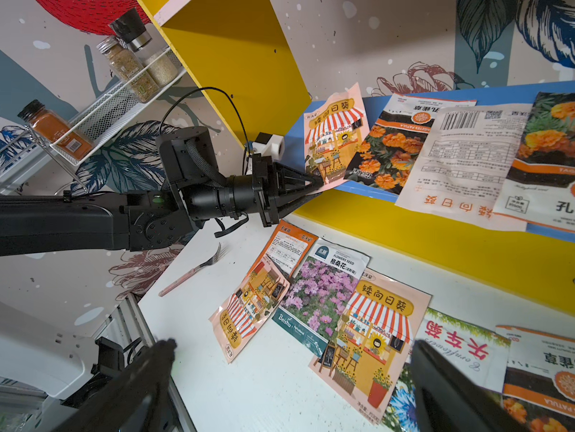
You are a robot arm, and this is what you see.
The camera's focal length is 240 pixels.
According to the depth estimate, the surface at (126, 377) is 7.6 centimeters from the camera.
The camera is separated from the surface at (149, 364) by 8.4 centimeters.
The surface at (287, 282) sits 46.5 centimeters from the camera.
